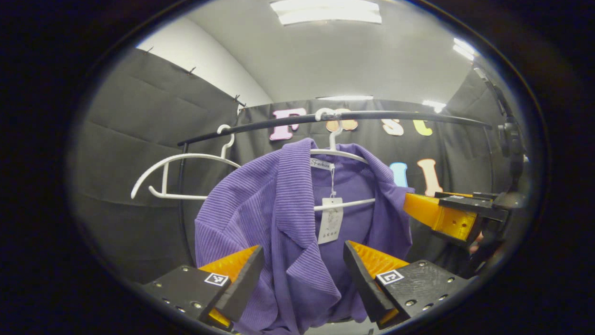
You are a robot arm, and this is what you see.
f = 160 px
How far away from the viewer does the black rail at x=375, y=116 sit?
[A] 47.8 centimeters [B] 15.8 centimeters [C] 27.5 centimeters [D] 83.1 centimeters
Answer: [C] 27.5 centimeters
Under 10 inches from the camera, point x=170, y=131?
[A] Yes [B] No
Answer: [B] No
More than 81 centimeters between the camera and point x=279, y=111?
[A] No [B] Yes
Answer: [B] Yes
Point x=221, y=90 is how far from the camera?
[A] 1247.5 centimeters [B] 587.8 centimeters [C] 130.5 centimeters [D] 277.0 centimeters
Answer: [C] 130.5 centimeters
